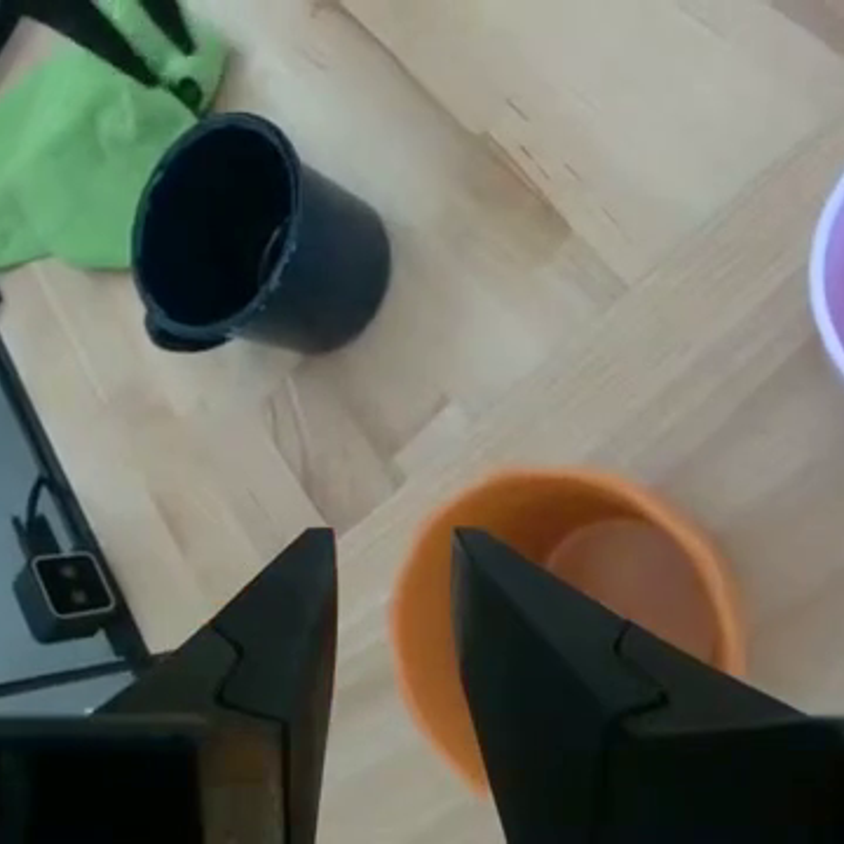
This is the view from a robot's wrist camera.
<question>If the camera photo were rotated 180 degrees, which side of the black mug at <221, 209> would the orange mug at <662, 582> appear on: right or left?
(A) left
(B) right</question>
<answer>A</answer>
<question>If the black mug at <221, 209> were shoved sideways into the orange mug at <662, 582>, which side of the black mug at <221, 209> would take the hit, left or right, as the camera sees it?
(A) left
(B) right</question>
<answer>B</answer>
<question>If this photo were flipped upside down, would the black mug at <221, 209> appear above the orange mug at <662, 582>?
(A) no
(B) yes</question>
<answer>A</answer>
